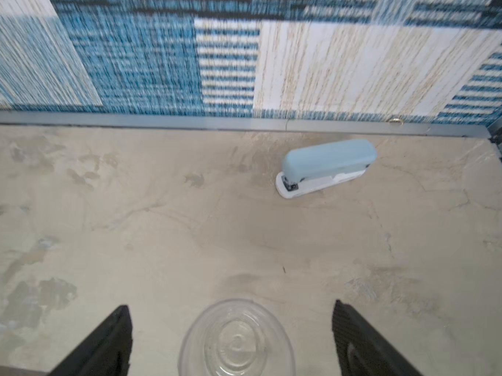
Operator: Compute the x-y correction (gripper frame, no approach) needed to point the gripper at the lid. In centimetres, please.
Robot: Jog 0.1 cm to the right and 13.0 cm down.
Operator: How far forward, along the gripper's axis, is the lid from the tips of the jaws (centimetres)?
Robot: 6.3 cm in the pointing direction.
